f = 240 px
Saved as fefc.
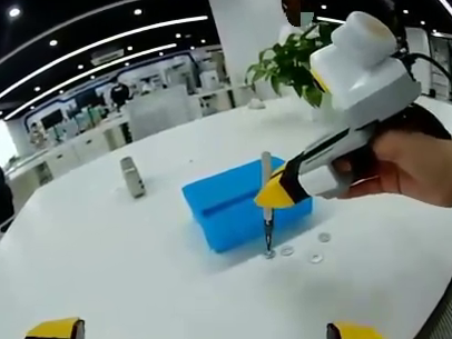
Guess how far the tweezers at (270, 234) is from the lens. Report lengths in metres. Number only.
0.263
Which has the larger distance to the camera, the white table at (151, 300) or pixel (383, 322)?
white table at (151, 300)
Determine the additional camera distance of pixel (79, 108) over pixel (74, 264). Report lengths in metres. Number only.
3.658
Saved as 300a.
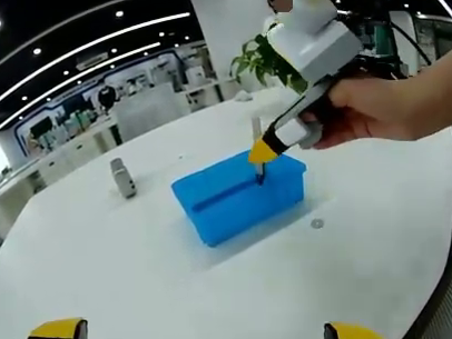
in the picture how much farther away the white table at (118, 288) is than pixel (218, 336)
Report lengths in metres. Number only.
0.079
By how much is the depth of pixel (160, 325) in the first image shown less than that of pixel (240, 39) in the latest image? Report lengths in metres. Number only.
2.422
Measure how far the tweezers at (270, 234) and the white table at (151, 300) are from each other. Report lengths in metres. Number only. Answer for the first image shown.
0.162
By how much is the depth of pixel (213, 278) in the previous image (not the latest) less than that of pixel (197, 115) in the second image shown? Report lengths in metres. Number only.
0.800
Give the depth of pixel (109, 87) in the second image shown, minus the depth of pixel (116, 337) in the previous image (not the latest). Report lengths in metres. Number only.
3.842
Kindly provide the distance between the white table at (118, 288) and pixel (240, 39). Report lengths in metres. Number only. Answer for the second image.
2.991
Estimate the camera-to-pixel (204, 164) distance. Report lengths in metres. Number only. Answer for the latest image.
0.526
